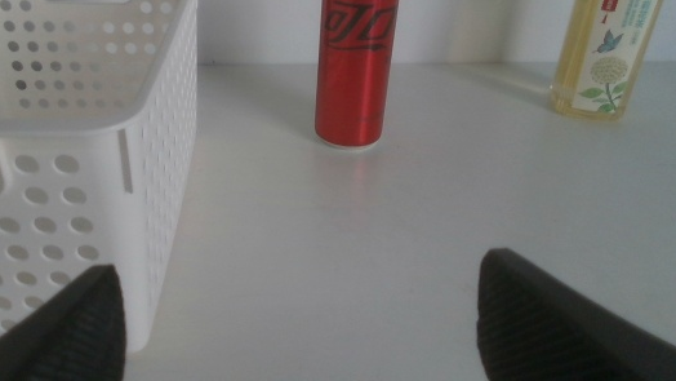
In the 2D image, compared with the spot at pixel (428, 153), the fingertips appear lower.
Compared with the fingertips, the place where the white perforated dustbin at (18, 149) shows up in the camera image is higher.
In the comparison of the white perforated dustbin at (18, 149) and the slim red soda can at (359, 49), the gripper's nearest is the white perforated dustbin.
